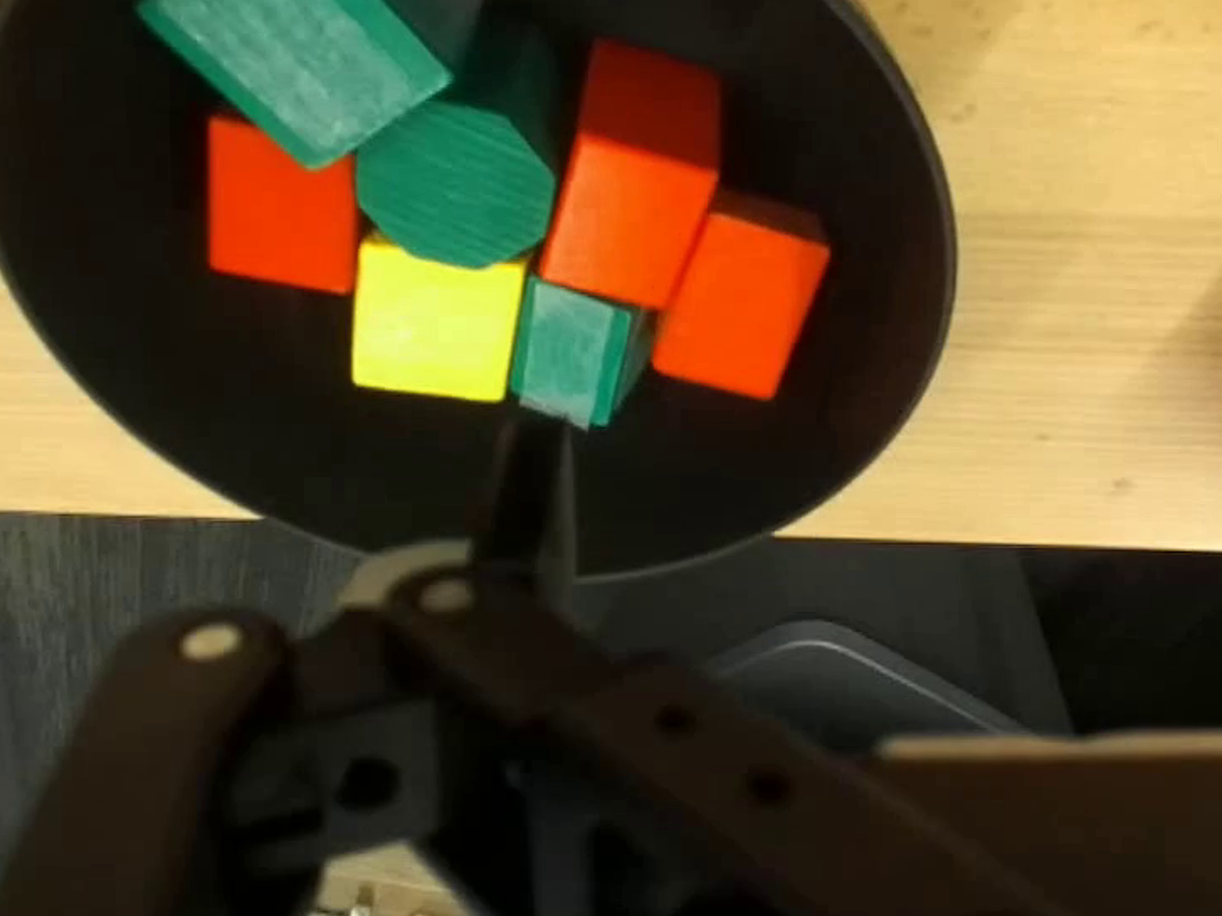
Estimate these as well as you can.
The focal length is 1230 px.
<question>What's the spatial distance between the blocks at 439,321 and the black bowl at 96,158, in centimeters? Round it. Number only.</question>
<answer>7</answer>
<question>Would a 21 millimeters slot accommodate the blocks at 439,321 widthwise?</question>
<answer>No</answer>
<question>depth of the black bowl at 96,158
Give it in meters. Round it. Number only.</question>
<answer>0.23</answer>
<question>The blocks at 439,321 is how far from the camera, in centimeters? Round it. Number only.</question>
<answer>26</answer>
